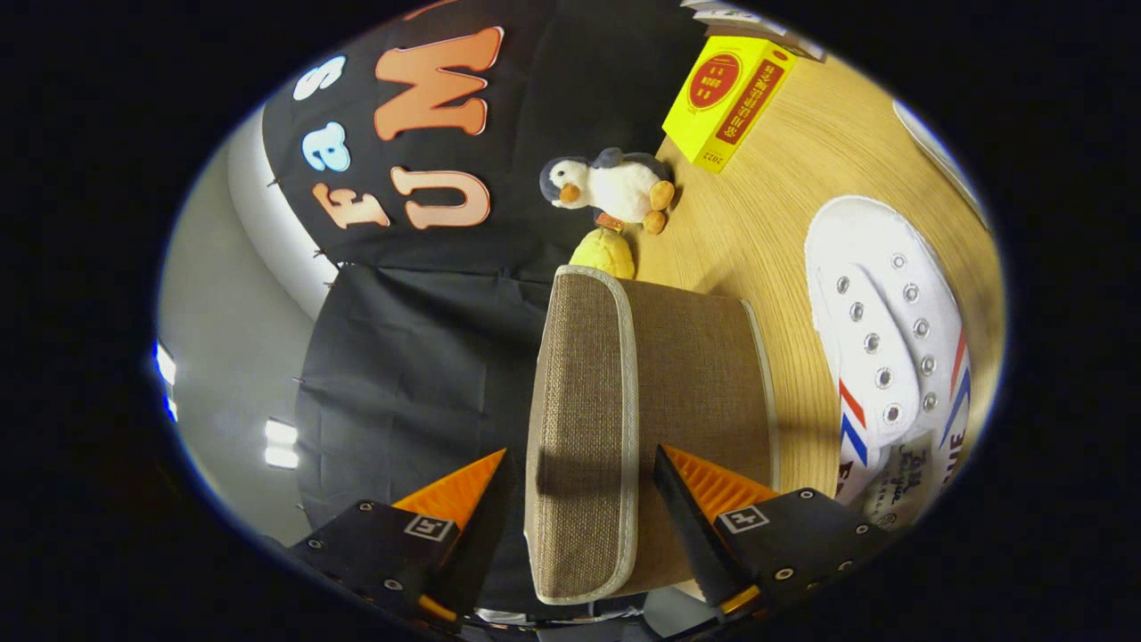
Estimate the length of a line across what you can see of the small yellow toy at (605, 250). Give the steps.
True size ≈ 10.0 cm
Opposite edges: (579, 243), (632, 258)
Size in pixels = sqrt((632 - 579)^2 + (258 - 243)^2) = 55 px
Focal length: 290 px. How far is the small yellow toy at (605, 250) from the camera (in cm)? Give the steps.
Depth = focal length * true size / size in pixels = 290 * 10.0 / 55 = 52.7 cm
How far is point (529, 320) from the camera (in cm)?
109.6
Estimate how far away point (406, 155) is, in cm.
52.0
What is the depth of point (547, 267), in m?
1.041
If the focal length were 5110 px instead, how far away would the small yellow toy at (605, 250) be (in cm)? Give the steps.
Depth = focal length * true size / size in pixels = 5110 * 10.0 / 55 = 929.1 cm
